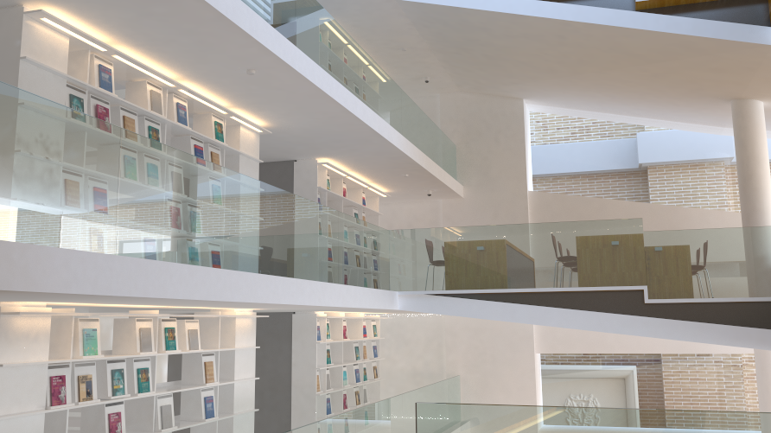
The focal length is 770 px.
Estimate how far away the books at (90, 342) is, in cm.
576.8
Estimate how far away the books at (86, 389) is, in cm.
570.2
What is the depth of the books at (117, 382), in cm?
605.8
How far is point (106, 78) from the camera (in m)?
6.119
